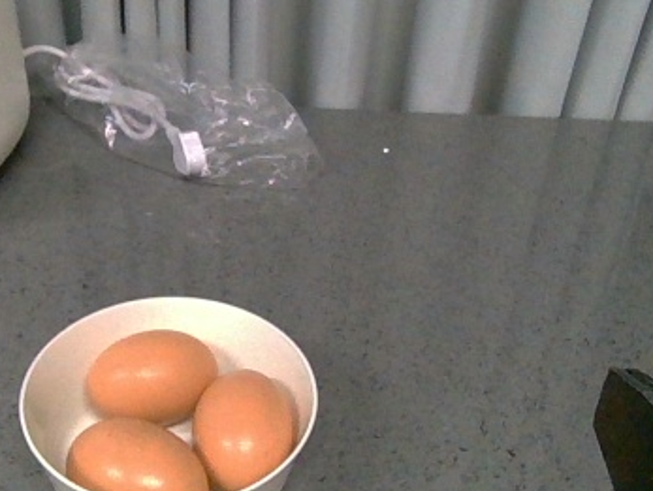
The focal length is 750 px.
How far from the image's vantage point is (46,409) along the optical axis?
30.1cm

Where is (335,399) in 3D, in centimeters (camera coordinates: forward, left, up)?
(37.3, -0.4, -7.5)

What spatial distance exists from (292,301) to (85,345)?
0.462 feet

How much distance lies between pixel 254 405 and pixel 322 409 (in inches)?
2.79

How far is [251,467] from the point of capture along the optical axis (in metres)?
0.288

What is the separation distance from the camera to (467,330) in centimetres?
43.1

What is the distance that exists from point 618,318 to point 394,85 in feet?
1.115

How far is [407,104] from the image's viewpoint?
2.363 ft

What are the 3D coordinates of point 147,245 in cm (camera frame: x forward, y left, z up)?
(47.2, 11.5, 0.0)

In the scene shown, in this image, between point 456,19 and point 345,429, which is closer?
point 345,429

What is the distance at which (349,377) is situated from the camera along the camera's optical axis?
0.387 metres

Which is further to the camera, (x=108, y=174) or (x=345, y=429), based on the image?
(x=108, y=174)

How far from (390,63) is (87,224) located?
34.4 cm

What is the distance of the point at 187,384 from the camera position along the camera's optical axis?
1.046ft

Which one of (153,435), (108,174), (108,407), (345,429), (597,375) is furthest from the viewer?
(108,174)

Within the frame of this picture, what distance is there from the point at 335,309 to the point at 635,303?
0.585 feet

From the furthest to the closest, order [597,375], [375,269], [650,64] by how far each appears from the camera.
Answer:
[650,64]
[375,269]
[597,375]

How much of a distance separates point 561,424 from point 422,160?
0.285 metres

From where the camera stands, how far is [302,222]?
1.683ft

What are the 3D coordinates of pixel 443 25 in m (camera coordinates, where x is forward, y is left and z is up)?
(0.668, -0.100, 0.193)

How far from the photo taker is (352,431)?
0.356 m

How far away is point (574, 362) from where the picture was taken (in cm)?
41.7

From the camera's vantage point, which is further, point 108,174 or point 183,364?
point 108,174
